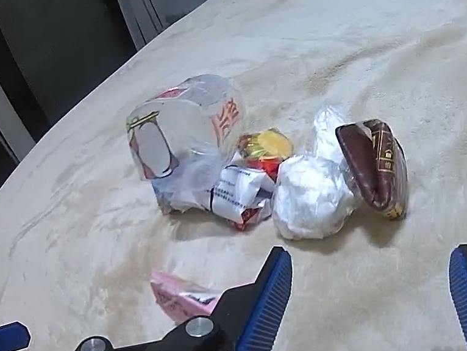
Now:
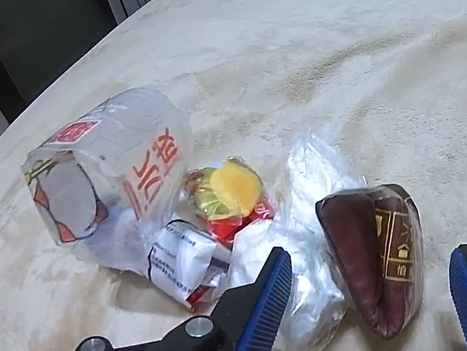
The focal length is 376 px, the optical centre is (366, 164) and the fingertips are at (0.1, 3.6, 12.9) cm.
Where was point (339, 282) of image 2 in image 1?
[350, 184]
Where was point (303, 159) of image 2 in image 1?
[324, 119]
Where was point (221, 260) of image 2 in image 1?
[266, 190]
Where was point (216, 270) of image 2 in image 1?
[263, 196]
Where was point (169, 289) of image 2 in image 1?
[226, 211]
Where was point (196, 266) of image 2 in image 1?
[250, 189]
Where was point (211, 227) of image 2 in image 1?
[261, 164]
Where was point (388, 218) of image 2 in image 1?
[378, 134]
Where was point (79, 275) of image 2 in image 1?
[143, 221]
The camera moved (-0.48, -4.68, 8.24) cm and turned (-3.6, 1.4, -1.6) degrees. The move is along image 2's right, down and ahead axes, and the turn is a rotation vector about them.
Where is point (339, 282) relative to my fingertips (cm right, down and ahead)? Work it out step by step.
In image 1: (350, 184)
Lens distortion: small
Without the rotation = (350, 184) rotated by (3.6, -1.4, 1.6) degrees = (341, 160)
Shift in y = 160 - 282 = -122 px
Pixels from centre = 160 - 164 = -4 px
Depth = (focal length * move down - pixels from centre * move ahead) / shift = (376 * (-4.68) - (-4) * 8.24) / (-122) = (-1759.68 - (-32.96)) / (-122) = -1726.72 / (-122) = 14.2 cm
Right of the camera ~ -1.1 cm
Down from the camera ~ 4.6 cm
Offset = (right, down, depth) - fingertips = (-1.1, 4.6, 14.2) - (0.1, 3.6, 12.9) = (-1.2, 1.0, 1.3) cm
Between the fingers? maybe
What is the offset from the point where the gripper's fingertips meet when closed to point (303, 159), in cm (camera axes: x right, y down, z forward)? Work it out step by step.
In image 1: (324, 119)
Lens distortion: small
Without the rotation = (324, 119) rotated by (3.6, -1.4, 1.6) degrees = (316, 93)
Shift in y = 93 - 159 = -66 px
Pixels from centre = 93 - 164 = -71 px
Depth = (focal length * move down - pixels from centre * move ahead) / shift = (376 * (-4.68) - (-71) * 8.24) / (-66) = (-1759.68 - (-585.04)) / (-66) = -1174.64 / (-66) = 17.8 cm
Right of the camera = (x - centre x) * depth / focal length = (303 - 366) * 17.8 / 376 = -3.0 cm
Down from the camera = (y - centre y) * depth / focal length = (159 - 164) * 17.8 / 376 = -0.2 cm
Offset = (right, down, depth) - fingertips = (-3.0, -0.2, 17.8) - (0.1, 3.6, 12.9) = (-3.1, -3.8, 4.9) cm
Between the fingers? no
